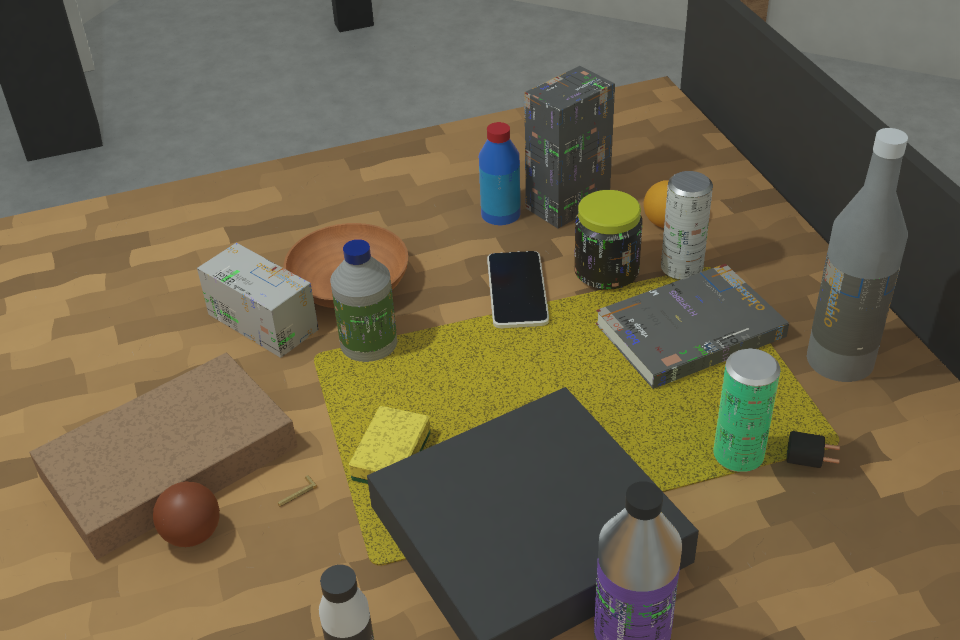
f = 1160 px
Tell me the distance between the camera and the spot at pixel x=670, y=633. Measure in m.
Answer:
1.04
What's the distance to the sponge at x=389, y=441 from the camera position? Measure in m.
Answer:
1.23
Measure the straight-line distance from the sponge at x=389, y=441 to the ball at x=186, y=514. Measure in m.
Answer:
0.22
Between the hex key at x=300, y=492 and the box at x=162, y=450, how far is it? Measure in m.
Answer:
0.15
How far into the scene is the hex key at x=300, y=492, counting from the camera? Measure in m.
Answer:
1.21
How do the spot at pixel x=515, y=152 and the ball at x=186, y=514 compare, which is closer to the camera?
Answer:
ball at x=186, y=514
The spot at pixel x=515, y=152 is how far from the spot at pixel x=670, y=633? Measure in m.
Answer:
0.69
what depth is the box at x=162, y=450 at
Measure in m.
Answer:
1.21
